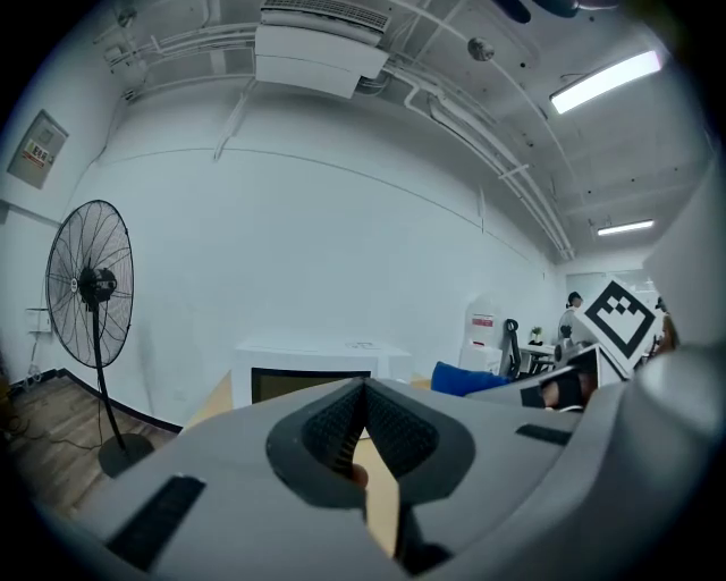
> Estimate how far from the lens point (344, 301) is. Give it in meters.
1.088m
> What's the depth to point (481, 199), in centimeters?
179.1cm
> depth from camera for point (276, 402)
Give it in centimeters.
7.2cm
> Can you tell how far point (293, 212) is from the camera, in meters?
1.008m
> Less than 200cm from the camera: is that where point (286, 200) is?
Yes
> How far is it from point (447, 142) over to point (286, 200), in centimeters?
206.6cm
